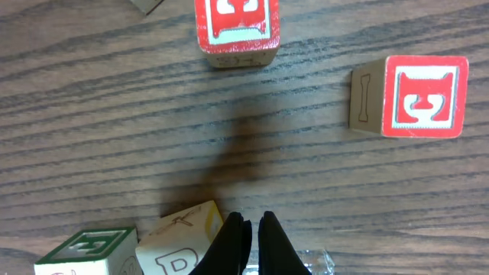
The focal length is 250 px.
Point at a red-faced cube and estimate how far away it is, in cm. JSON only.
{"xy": [238, 23], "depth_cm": 8.8}
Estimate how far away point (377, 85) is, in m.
0.094
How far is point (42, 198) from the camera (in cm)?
12.7
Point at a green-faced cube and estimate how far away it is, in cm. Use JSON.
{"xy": [97, 253], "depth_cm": 10.5}
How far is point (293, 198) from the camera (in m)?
0.125
